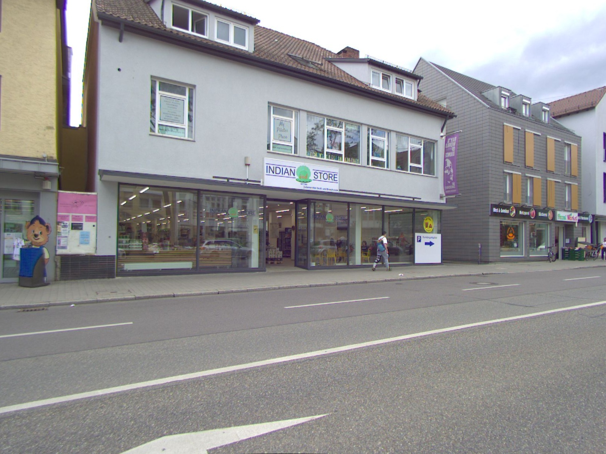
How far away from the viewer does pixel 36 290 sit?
8997 millimetres

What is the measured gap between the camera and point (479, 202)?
2311 cm

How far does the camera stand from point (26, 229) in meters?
10.2

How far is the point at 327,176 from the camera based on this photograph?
15.2m

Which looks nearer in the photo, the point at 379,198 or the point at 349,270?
the point at 349,270

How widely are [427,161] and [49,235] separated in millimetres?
18132

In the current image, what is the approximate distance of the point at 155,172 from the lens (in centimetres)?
1249

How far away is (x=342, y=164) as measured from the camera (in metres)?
17.0

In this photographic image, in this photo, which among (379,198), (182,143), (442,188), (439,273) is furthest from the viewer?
(442,188)

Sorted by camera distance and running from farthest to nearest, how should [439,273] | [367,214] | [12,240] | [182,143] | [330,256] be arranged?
[367,214], [330,256], [439,273], [182,143], [12,240]

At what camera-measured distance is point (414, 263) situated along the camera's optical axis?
19246mm

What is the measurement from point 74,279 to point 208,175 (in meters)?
5.42

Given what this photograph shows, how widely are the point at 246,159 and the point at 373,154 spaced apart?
6.97 m

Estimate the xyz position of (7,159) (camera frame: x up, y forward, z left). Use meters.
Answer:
(1.72, 9.60, 7.86)

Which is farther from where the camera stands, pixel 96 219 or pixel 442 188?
pixel 442 188

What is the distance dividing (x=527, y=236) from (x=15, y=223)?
27.3 m

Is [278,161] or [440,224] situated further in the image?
[440,224]

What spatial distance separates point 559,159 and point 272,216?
21012 mm

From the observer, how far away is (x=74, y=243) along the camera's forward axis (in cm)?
1117

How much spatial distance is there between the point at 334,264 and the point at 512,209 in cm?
1399

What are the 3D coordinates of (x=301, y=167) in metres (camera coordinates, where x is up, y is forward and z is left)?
(2.25, 14.58, 0.07)

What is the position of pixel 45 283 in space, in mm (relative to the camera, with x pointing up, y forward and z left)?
(-1506, 9992, 7112)

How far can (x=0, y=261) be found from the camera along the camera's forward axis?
10.4 metres
